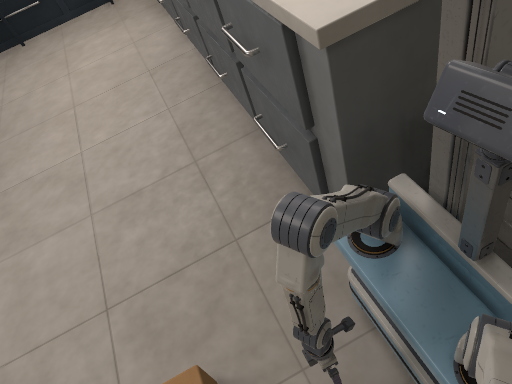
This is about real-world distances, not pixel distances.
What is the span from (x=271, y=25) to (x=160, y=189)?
3.860 feet

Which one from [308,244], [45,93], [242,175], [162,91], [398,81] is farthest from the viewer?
[45,93]

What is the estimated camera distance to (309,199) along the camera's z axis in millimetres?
626

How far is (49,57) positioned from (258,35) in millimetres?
3165

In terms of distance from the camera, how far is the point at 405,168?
1.326m

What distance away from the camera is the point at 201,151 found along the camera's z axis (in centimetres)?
213.3

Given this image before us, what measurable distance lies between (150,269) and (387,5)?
1343mm

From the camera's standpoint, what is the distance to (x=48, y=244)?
1985 mm

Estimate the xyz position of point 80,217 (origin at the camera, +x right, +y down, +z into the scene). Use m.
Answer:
(-0.911, 0.132, 2.053)

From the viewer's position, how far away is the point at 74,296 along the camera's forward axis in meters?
1.721

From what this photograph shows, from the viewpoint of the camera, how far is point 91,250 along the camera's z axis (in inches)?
73.82

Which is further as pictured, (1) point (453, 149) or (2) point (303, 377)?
(2) point (303, 377)

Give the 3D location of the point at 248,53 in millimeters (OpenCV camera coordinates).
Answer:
(-23, -427, 1218)

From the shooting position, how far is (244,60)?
157.1 centimetres

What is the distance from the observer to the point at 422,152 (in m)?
1.308

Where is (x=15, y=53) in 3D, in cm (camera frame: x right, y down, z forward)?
(-241.0, -138.8, 396.0)

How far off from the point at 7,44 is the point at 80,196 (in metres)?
2.927

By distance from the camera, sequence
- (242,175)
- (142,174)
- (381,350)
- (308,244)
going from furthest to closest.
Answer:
(142,174)
(242,175)
(381,350)
(308,244)

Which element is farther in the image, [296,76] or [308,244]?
[296,76]

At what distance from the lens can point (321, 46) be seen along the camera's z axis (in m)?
0.865

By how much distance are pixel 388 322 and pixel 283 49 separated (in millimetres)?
795

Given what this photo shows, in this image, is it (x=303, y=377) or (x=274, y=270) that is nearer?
(x=303, y=377)

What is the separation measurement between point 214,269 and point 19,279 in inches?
39.30
